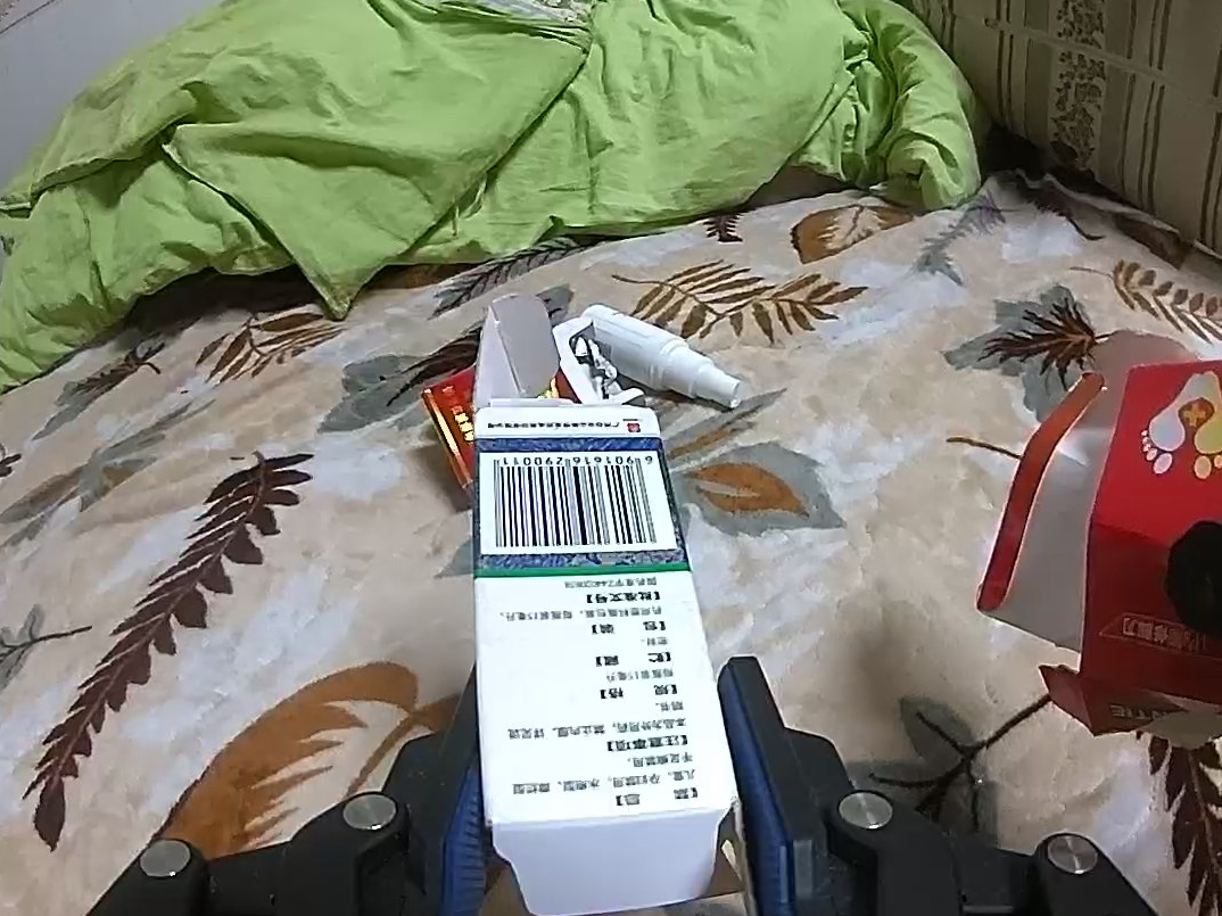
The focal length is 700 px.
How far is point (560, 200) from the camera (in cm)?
58.8
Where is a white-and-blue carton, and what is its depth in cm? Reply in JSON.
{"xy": [581, 604], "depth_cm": 10.3}
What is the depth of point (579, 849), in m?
0.083
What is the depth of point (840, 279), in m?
0.448
